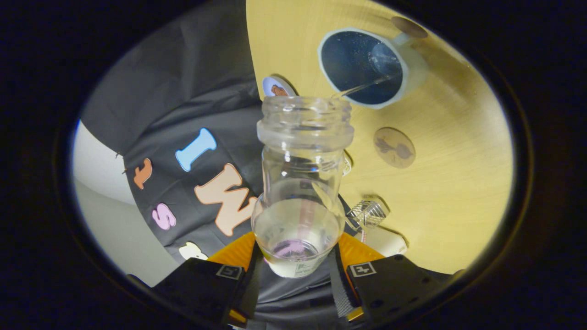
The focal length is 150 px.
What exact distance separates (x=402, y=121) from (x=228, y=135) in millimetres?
805

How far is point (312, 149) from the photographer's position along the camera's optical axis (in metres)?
0.064

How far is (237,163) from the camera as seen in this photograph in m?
0.750

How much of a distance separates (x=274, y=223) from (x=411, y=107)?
20.8cm

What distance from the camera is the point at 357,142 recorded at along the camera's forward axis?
314mm

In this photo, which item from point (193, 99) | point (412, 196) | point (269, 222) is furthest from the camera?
point (193, 99)

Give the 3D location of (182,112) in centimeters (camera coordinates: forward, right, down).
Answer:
(72.2, -78.6, -45.8)

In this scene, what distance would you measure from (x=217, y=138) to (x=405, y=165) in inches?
33.91

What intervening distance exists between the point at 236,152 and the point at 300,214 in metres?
0.758

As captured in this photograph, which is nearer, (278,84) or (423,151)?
(423,151)

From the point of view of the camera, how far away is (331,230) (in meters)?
0.089

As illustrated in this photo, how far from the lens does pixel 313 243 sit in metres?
0.085

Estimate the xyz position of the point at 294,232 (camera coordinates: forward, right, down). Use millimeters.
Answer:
(84, -2, 43)

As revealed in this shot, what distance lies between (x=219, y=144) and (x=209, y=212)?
1.467ft

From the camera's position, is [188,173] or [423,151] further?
[188,173]

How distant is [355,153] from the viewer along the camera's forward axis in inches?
13.83

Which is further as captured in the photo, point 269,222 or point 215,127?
point 215,127

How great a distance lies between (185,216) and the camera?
0.712m

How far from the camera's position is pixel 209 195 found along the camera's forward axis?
2.401 feet

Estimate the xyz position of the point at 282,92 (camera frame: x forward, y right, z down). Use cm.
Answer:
(37.2, -4.2, -25.4)

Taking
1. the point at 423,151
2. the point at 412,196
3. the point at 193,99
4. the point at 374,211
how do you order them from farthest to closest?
the point at 193,99 → the point at 374,211 → the point at 412,196 → the point at 423,151

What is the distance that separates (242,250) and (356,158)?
34.8 cm

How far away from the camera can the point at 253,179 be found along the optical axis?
2.459 feet
